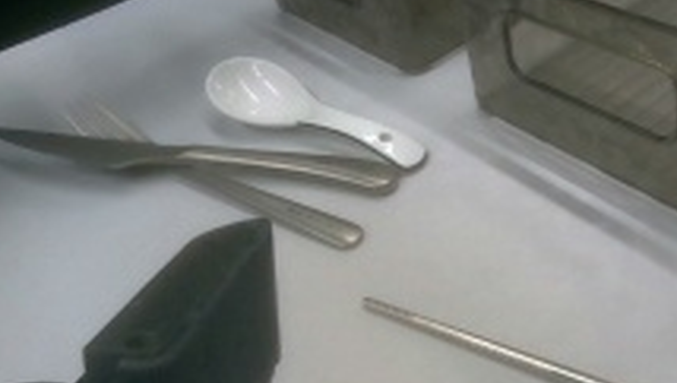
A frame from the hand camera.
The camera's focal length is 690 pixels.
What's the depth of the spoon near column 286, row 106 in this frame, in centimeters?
That's 36.3 cm.
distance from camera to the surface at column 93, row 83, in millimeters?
The depth is 446 mm.
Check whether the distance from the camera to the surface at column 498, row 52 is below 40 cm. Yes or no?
yes
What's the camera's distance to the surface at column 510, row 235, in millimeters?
Looks like 259 mm.
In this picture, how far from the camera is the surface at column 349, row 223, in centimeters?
Somewhere near 28.7 cm.
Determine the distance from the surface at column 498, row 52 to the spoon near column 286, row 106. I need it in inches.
Looks like 4.8 in.
